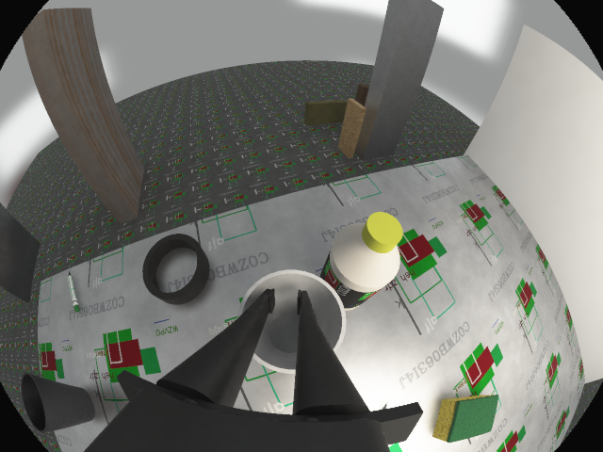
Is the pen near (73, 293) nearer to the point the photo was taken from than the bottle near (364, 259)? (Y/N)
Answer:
N
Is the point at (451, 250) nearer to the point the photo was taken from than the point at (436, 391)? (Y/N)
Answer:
N
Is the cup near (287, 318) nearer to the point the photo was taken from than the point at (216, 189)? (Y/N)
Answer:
Y
